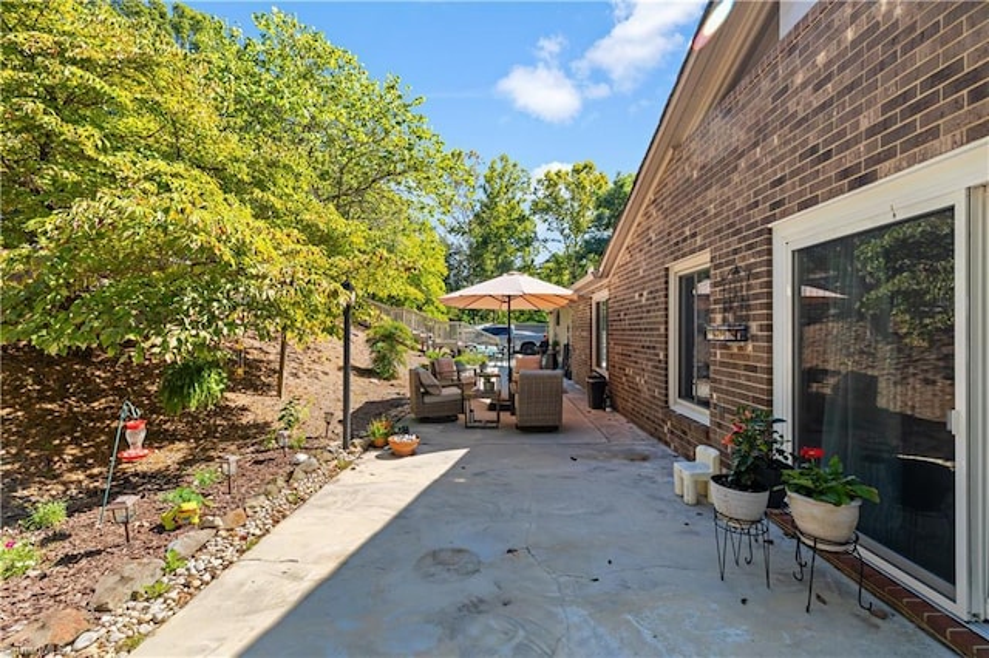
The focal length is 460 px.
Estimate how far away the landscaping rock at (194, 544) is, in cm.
342.7
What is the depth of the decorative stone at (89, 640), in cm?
242.6
